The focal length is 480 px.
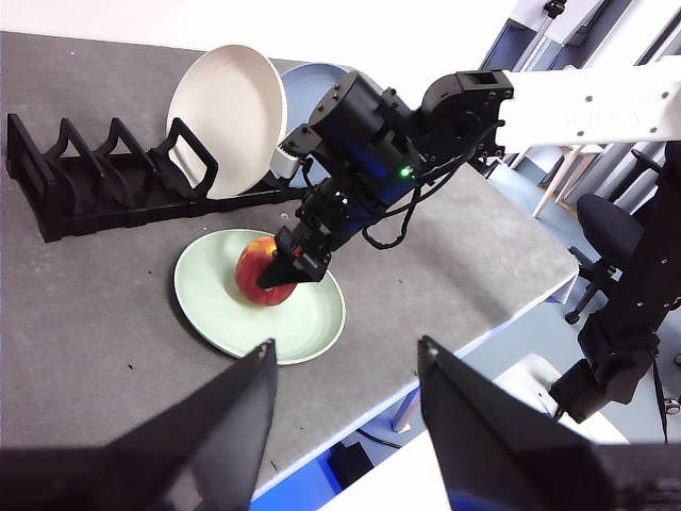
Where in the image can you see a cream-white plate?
(230, 102)

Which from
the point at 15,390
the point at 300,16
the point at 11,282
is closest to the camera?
the point at 15,390

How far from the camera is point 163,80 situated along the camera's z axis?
828 mm

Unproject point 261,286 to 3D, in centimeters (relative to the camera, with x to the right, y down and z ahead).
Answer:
(-9.1, 3.2, 50.6)

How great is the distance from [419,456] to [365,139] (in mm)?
337

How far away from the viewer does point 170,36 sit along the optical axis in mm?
907

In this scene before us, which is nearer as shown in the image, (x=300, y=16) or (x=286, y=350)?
(x=286, y=350)

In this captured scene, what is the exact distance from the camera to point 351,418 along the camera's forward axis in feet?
1.663

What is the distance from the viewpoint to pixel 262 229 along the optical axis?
0.663 metres

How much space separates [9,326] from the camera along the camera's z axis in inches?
16.67

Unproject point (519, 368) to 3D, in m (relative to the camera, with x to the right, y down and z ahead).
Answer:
(0.241, 0.158, 0.683)

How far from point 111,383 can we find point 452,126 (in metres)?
0.367

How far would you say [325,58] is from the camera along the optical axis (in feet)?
3.845

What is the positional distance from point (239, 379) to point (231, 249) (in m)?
0.504

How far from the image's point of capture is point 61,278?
0.479m

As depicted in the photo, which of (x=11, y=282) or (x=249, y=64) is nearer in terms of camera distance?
(x=11, y=282)

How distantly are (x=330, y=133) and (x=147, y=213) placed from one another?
28.3 cm

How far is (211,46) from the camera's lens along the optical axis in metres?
0.972
